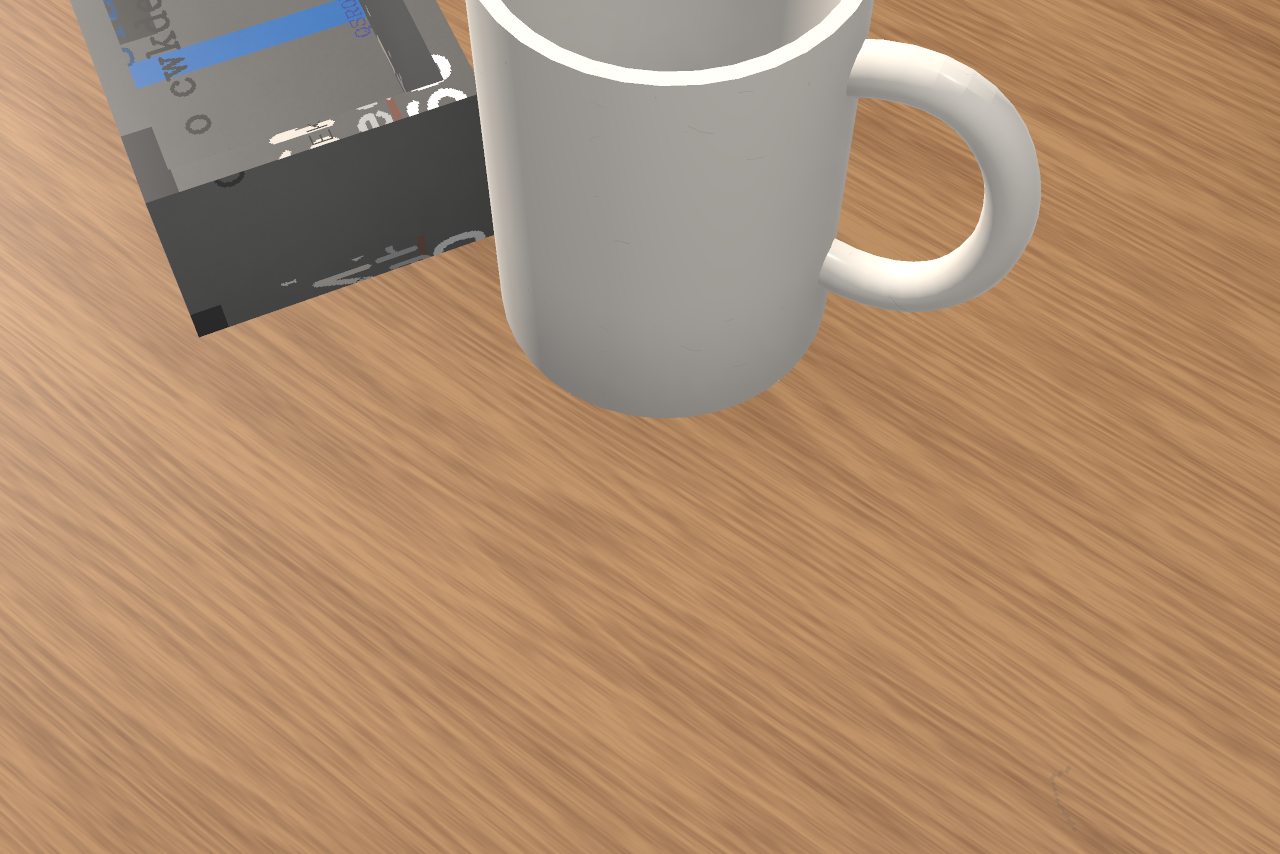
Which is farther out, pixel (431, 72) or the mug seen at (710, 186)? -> pixel (431, 72)
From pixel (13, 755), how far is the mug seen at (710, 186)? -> approximately 16.4 centimetres
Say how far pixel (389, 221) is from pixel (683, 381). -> approximately 7.2 centimetres
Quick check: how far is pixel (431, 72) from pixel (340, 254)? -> approximately 4.3 centimetres
